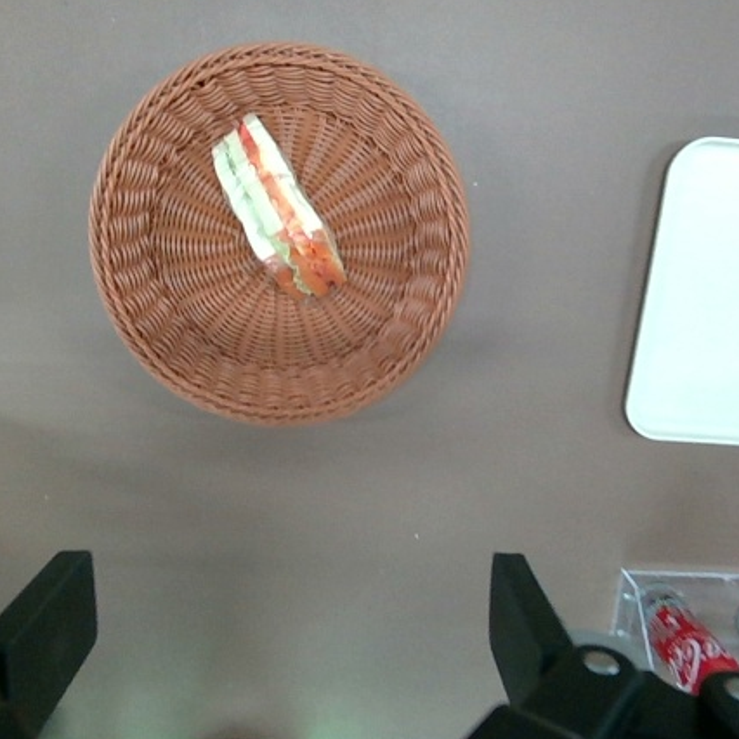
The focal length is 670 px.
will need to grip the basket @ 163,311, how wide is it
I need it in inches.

roughly 11.5 in

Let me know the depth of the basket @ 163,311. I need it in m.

It's 0.558 m away.

